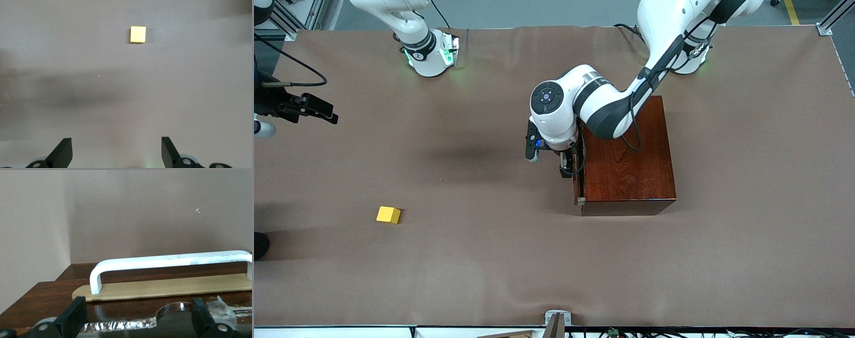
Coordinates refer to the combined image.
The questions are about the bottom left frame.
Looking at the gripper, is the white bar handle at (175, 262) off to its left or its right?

right

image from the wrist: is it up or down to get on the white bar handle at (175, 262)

up

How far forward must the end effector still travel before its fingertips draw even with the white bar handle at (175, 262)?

0.8 centimetres

